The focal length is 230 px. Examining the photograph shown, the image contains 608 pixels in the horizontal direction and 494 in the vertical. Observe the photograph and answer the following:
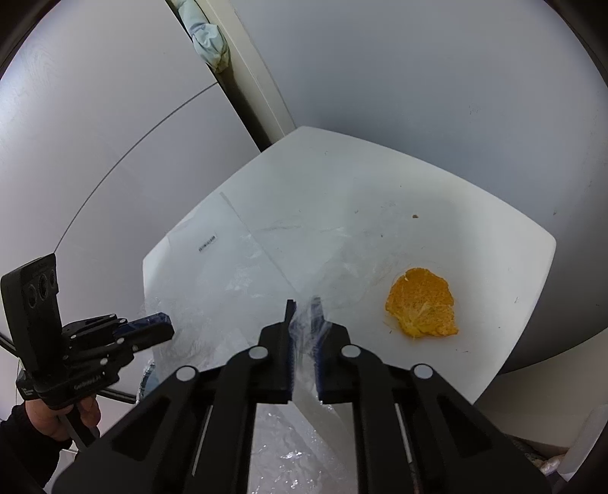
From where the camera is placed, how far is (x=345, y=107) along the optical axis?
27.2cm

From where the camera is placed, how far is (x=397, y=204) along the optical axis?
0.201 metres

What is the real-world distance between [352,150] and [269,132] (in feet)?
0.821

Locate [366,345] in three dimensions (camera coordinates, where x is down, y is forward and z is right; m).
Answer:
(0.065, 0.147, 0.043)

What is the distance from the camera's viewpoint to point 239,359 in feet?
0.247

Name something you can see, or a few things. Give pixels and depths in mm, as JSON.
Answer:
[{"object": "white counter", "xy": [494, 243], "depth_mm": 143}, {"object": "orange peel", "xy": [421, 309], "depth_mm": 132}]

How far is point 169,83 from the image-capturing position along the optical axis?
27.3 cm

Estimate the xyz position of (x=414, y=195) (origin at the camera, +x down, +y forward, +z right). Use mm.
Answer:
(-53, 199, 105)

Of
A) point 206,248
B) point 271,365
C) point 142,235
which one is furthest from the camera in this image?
point 142,235

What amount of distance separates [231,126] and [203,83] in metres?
0.110

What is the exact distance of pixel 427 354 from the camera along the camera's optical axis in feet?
0.418

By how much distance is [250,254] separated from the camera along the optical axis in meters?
0.234

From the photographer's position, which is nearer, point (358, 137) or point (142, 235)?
point (358, 137)

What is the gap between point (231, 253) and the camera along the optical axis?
245 millimetres

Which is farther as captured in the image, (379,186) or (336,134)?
(336,134)

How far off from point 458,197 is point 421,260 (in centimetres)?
7.9

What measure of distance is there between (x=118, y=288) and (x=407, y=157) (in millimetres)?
611

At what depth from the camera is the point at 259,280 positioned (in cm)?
21.2
